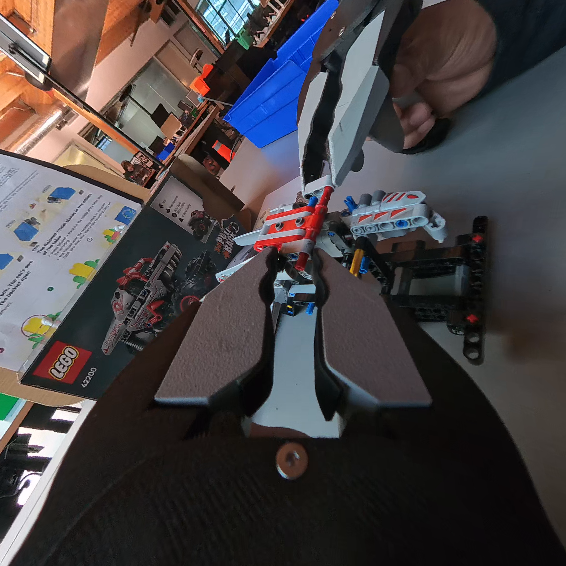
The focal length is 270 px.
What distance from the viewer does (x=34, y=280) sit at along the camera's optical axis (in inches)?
14.88

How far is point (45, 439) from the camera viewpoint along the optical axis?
2231 mm

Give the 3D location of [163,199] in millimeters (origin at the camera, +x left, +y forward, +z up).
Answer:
(145, 329, 104)

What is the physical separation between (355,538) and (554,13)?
31.4cm

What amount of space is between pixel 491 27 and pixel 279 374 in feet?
0.969

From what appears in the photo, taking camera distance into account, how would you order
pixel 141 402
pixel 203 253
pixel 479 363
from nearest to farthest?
pixel 141 402 → pixel 479 363 → pixel 203 253

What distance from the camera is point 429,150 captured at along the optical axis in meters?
0.233

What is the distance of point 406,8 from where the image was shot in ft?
0.440

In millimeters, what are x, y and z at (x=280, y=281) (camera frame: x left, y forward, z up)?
(1, 181, 2)

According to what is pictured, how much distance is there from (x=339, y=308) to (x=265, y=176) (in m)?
0.485

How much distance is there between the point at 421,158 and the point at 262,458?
0.889ft

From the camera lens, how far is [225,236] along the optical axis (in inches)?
15.06

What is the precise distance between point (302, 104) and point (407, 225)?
0.457 ft

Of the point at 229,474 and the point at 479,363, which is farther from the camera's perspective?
the point at 479,363

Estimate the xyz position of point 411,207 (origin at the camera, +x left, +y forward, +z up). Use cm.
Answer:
(-6.0, 11.9, 3.5)

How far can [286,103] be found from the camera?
0.473 metres

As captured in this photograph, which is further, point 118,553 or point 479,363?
point 479,363

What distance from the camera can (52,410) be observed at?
4.644 ft

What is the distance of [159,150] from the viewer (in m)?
4.597

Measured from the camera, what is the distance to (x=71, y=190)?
1.438 feet

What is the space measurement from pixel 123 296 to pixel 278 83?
1.358ft

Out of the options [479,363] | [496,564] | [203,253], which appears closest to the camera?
[496,564]
